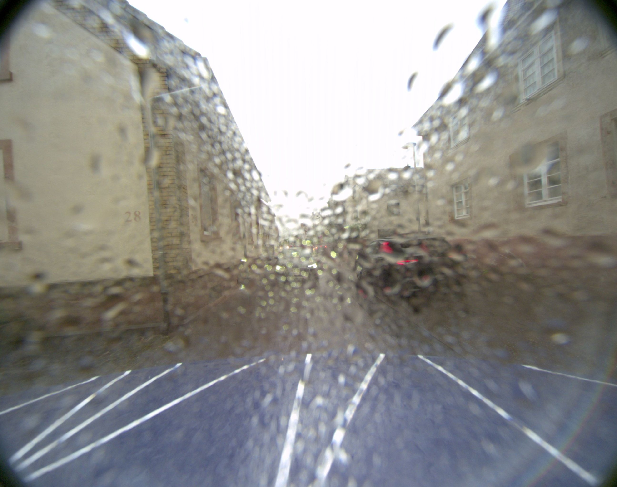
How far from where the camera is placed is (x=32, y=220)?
3.97 metres

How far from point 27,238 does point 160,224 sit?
2375mm

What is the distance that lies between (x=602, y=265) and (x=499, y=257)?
2447mm

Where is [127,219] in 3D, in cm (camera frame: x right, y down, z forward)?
(-346, -51, 412)

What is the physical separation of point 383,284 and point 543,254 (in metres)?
4.17

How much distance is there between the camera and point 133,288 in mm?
4033

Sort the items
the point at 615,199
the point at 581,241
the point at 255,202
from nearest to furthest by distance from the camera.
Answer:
the point at 615,199
the point at 581,241
the point at 255,202

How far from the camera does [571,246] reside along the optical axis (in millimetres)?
5042

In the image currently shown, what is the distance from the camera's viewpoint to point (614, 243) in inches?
172

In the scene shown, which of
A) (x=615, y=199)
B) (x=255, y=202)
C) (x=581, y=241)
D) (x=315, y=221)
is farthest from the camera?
(x=315, y=221)

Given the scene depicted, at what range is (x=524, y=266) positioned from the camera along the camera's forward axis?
6165 millimetres

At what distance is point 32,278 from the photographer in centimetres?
399

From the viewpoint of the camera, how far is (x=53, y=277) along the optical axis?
404cm

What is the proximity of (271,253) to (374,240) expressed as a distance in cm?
1075

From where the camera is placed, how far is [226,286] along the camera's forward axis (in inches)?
278

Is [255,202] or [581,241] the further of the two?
[255,202]

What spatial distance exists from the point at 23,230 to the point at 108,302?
2.02 metres

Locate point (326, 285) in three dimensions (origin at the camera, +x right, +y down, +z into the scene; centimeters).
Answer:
(68, 156, 858)

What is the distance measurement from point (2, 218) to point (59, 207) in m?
0.97

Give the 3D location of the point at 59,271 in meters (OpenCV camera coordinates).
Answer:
(-4.64, 0.48, 4.01)

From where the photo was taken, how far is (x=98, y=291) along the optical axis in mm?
3986

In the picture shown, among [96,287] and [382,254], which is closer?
[96,287]

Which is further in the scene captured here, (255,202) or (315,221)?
(315,221)
